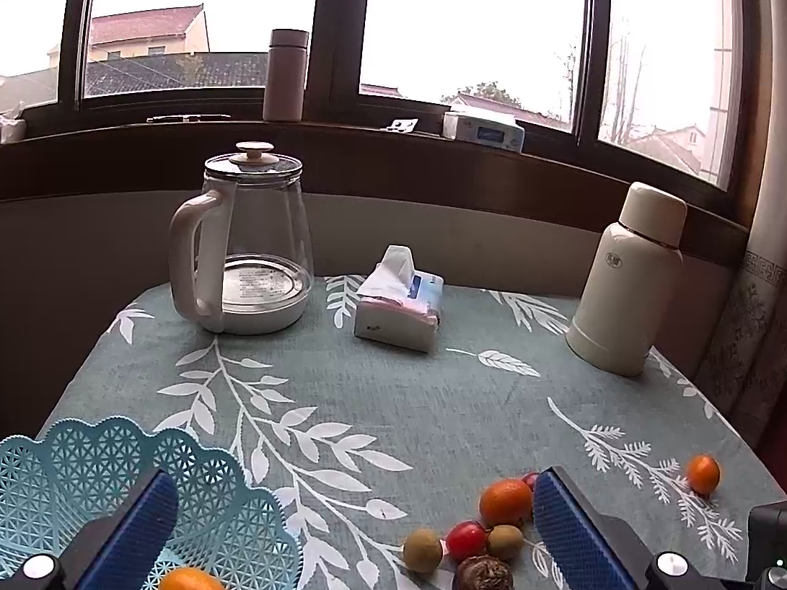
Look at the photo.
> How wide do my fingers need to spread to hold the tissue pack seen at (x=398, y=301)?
0.095 meters
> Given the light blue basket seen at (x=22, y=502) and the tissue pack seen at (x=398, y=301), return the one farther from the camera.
the tissue pack
